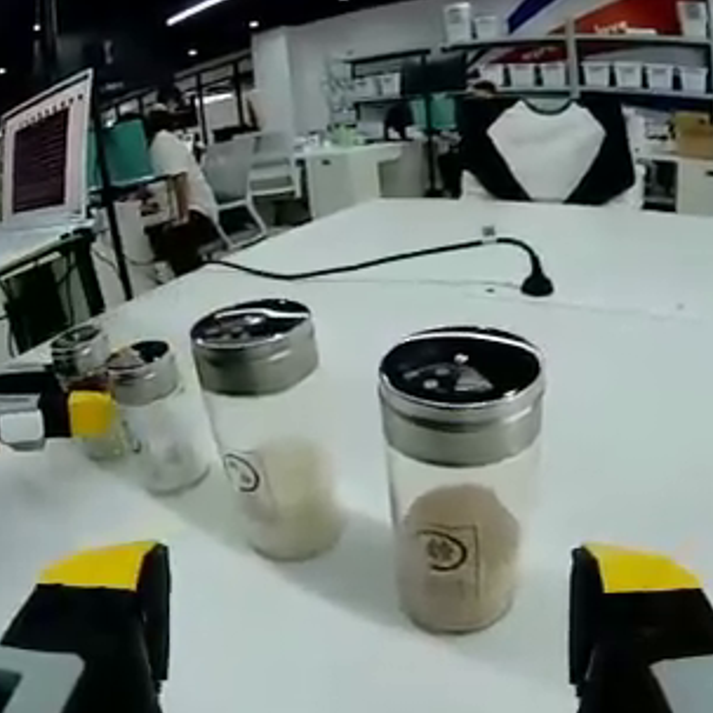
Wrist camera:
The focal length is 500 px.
I'd like to know the width of the small bottle seen at <250, 347>.
A. 2.0 cm B. 4.5 cm
Answer: B
Find which of the small bottle seen at <250, 347> and the white-filled jar seen at <460, 389> lies farther from the camera.
A. the small bottle B. the white-filled jar
Answer: A
